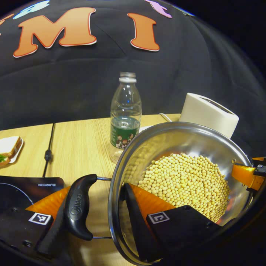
Can you tell me which is farther away, the steel pot at column 157, row 146 or the wooden table at column 83, row 148? The wooden table
Depth check: which is nearer the camera, the black induction cooktop at column 9, row 190 or the point at column 80, row 129? The black induction cooktop at column 9, row 190
how far apart the steel pot at column 157, row 146 and the wooden table at column 83, row 148
Give it in meters. No need to be exact. 0.21 m
closer one? the point at column 164, row 61 / the sandwich plate at column 3, row 149 The sandwich plate at column 3, row 149
What distance is there between the sandwich plate at column 3, row 149 and the point at column 80, row 129? Give it in meters. No need to be exact. 0.28 m
